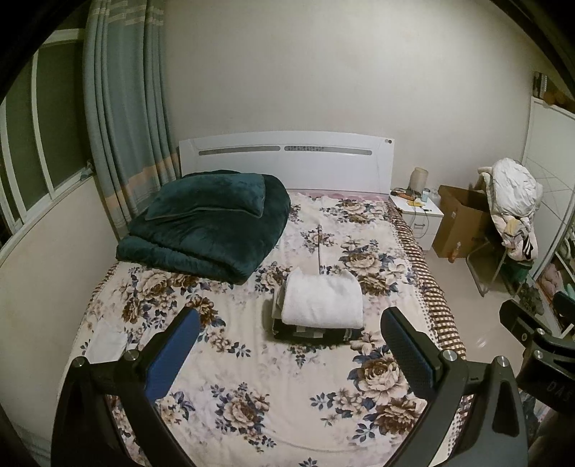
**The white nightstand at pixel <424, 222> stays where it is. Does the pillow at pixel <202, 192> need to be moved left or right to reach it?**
right

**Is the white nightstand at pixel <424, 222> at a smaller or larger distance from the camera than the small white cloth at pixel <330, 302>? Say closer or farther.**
farther

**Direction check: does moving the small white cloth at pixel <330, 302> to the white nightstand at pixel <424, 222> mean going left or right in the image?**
right

